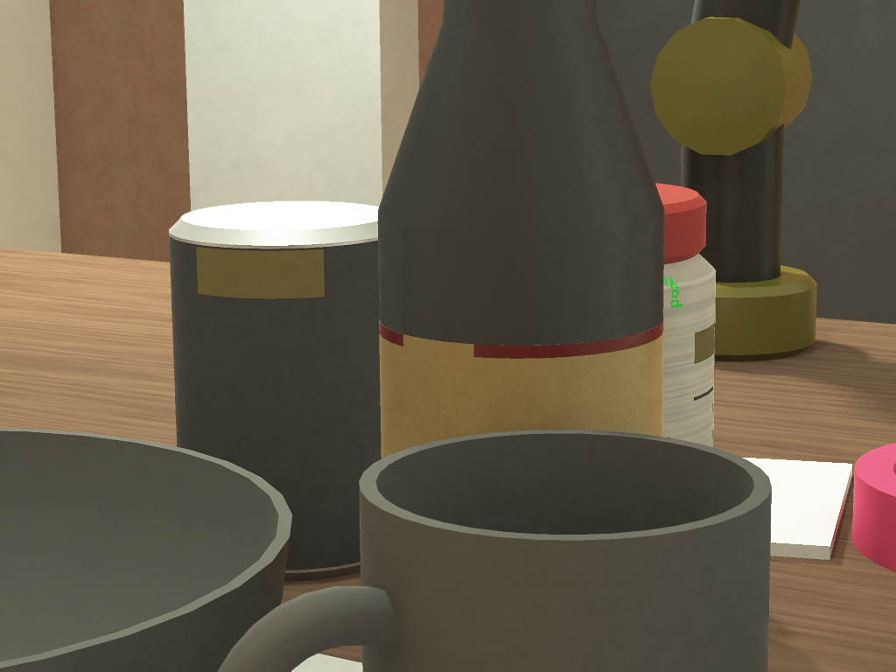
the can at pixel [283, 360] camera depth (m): 0.602
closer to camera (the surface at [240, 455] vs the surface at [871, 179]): surface at [240, 455]
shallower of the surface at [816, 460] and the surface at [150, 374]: surface at [816, 460]
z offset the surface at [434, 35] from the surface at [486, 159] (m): 3.740
